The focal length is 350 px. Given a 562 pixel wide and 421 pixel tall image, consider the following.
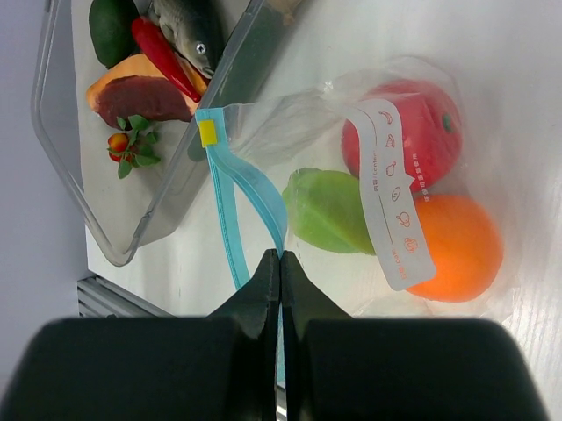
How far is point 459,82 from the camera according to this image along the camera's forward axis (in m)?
0.25

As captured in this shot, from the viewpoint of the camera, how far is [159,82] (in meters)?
0.41

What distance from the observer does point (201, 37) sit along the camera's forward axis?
1.132 ft

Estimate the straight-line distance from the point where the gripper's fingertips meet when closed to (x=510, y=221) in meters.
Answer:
0.19

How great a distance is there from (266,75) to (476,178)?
220mm

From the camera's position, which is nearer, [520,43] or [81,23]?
[520,43]

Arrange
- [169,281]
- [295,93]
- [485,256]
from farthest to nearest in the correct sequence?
[169,281] → [295,93] → [485,256]

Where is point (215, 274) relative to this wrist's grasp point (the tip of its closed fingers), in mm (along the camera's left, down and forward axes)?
(87, 59, 296)

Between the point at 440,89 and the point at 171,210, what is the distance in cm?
30.4

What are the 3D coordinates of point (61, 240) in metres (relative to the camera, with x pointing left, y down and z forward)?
(0.432, 0.051, 0.660)

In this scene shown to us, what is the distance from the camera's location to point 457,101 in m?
0.26

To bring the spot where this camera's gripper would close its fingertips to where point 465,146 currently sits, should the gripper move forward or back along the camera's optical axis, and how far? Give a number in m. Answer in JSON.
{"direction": "forward", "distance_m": 0.107}

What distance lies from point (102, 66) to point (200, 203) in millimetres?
283

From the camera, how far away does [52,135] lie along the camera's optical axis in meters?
0.51

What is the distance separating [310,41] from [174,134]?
8.72 inches

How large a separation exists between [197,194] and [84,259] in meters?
0.42

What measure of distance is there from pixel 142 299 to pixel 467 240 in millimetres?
505

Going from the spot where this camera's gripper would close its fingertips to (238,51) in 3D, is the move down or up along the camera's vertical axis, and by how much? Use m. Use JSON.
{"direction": "up", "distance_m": 0.144}

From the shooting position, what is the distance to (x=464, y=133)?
256 millimetres

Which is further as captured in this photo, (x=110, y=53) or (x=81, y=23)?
(x=81, y=23)

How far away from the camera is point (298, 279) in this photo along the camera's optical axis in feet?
0.35

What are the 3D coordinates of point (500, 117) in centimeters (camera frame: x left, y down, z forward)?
(-15.3, -6.9, 24.1)

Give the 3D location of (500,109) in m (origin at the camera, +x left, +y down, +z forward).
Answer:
(-0.153, -0.074, 0.240)

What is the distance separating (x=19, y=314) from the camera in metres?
0.63

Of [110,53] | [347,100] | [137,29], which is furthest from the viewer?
[110,53]

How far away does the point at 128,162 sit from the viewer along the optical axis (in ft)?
1.56

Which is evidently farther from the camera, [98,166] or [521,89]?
[98,166]
